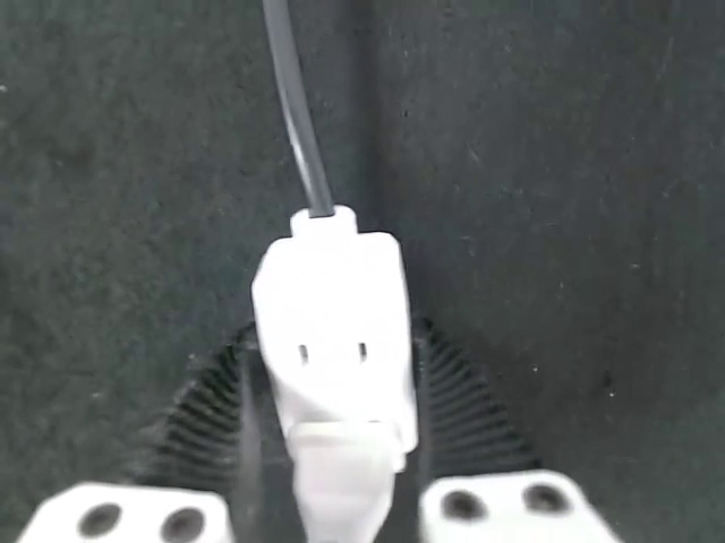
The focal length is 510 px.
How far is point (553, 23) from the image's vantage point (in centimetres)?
12.6

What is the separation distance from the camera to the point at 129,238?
119 mm

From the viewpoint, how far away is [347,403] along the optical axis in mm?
108

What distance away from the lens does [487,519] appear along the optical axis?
7.3cm

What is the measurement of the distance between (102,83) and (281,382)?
75mm

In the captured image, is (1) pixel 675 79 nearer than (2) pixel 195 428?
No

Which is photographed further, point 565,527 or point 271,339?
point 271,339

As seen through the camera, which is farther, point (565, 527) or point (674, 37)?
point (674, 37)

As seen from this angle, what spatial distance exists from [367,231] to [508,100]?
0.048 meters

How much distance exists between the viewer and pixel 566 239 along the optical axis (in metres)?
0.138

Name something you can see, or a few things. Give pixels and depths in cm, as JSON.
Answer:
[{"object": "white plastic socket block", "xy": [329, 306], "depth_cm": 10.4}]

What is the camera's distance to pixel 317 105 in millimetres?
121

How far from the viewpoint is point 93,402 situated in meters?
0.125

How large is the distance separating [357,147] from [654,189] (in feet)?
0.269

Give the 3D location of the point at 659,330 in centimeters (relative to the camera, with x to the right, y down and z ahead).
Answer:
(8.7, 1.9, 14.9)

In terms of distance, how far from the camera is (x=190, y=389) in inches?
3.92

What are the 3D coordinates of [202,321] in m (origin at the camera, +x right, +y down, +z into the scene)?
(-0.038, 0.014, 0.126)
